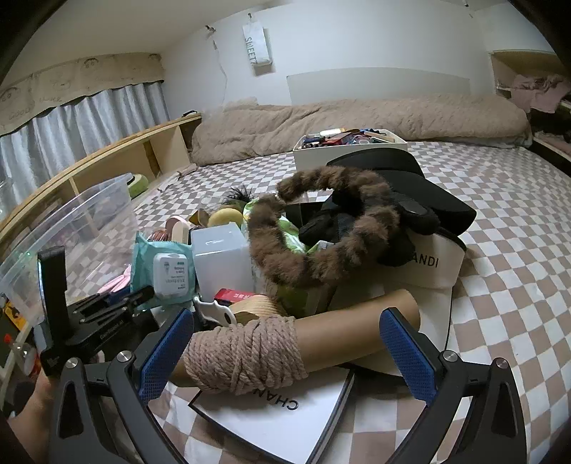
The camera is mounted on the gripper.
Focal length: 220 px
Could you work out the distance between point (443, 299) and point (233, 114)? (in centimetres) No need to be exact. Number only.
117
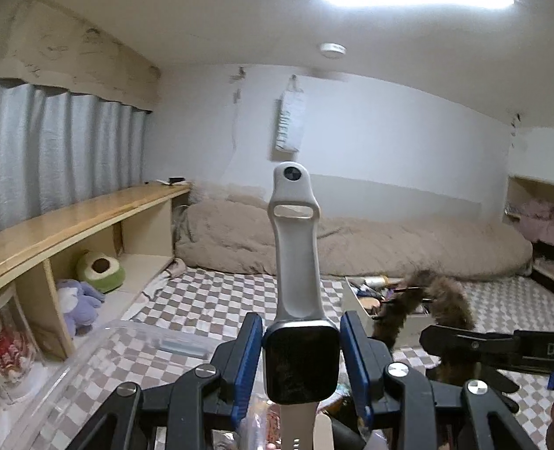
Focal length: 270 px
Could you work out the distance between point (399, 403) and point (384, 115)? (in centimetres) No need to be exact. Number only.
145
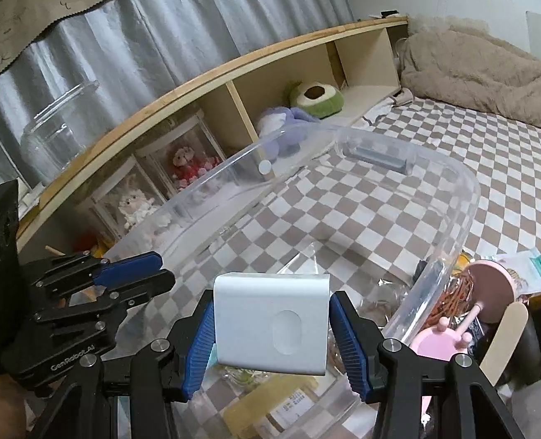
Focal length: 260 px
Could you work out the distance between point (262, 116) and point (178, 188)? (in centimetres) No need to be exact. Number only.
32
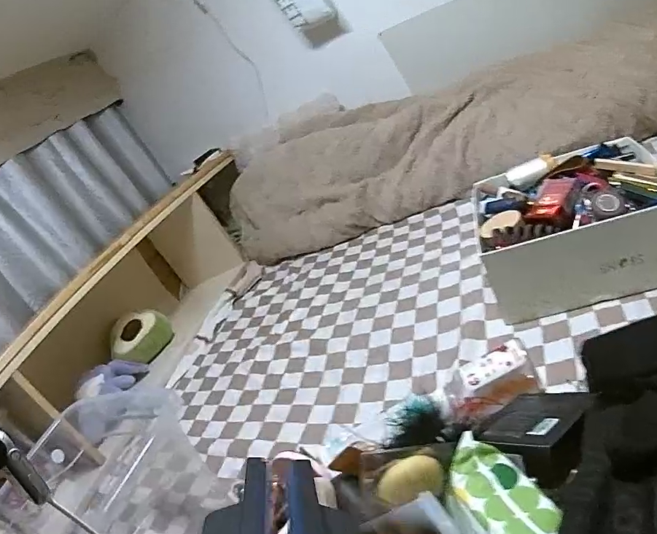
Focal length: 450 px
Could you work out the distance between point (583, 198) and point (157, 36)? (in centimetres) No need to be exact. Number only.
131
